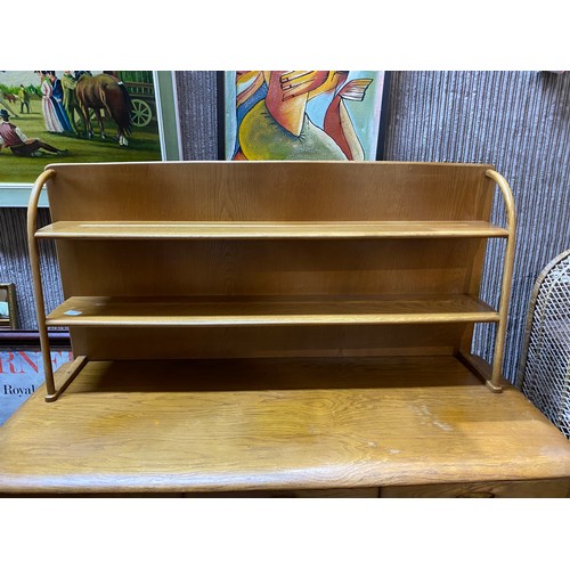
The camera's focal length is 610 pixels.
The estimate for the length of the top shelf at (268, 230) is 3.6 ft.
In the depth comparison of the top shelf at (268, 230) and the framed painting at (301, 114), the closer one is the top shelf.
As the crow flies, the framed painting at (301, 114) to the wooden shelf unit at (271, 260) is 1.3 ft.
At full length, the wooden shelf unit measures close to 3.9 ft.
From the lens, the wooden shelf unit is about 5.1 ft away.
